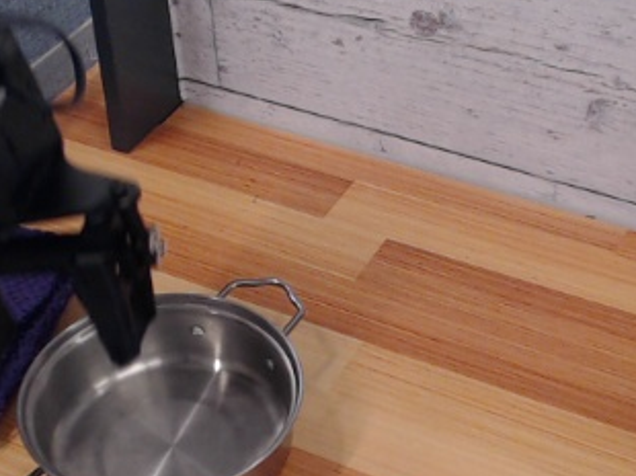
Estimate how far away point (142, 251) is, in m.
0.396
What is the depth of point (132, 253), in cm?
39.8
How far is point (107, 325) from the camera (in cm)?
41.1
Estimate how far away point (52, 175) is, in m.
0.400
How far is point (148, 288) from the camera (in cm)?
42.8
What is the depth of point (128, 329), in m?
0.411
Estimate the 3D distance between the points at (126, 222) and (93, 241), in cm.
1.3
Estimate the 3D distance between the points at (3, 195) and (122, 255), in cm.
4.1
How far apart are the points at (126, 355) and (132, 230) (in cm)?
4.9
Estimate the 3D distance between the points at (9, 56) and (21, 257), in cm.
6.4
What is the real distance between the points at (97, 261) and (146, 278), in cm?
3.7
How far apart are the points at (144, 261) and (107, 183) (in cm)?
2.7
